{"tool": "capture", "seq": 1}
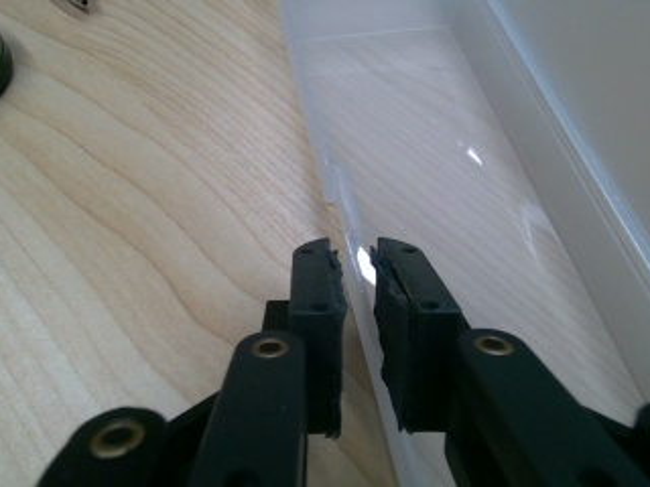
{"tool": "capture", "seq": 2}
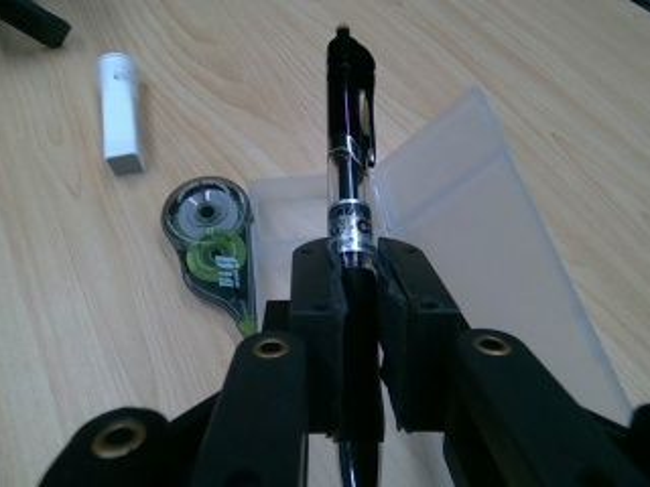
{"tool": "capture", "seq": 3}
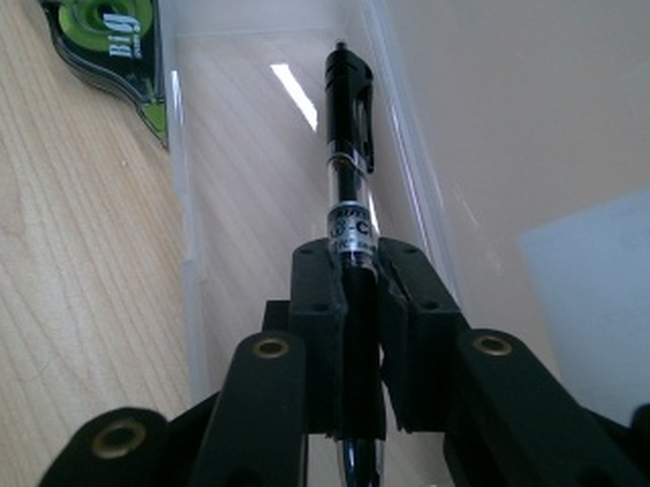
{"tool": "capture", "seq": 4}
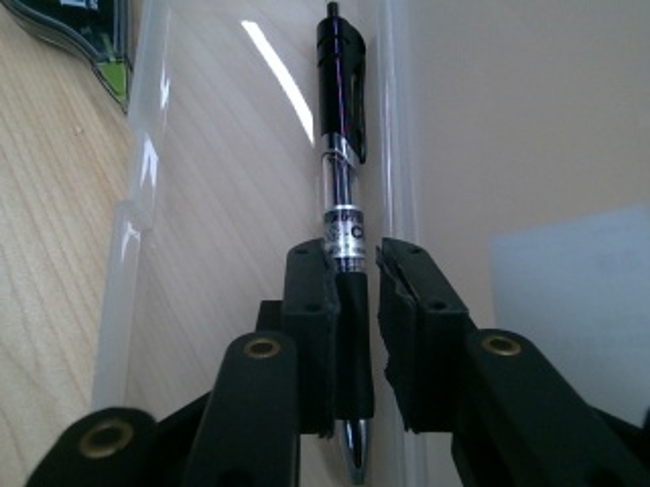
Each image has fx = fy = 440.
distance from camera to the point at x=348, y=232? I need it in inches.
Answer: 4.3 in
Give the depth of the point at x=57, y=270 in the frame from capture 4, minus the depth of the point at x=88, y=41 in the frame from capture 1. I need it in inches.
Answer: -1.8 in
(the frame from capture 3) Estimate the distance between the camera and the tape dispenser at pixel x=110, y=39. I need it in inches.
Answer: 5.8 in
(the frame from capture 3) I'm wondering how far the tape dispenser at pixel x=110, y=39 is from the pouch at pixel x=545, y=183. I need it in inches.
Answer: 6.4 in
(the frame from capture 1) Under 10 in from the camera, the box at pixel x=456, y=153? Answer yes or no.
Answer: yes
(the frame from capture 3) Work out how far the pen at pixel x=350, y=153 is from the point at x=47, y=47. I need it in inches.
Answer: 5.0 in
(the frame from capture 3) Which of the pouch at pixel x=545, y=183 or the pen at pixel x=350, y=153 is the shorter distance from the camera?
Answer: the pen
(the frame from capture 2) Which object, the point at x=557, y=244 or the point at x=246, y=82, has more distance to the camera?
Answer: the point at x=246, y=82
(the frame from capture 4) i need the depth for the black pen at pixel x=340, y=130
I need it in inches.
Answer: 5.3 in
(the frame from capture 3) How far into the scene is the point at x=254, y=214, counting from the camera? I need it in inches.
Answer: 5.9 in
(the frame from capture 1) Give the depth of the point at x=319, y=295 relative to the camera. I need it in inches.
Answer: 3.0 in
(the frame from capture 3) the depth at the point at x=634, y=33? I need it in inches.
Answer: 7.8 in
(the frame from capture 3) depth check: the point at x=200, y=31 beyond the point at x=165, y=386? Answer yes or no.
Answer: yes
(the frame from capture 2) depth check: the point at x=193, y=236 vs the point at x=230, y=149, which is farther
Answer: the point at x=230, y=149
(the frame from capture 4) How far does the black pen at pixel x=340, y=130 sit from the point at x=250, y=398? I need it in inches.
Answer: 3.9 in
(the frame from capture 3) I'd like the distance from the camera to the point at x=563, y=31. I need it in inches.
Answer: 7.6 in
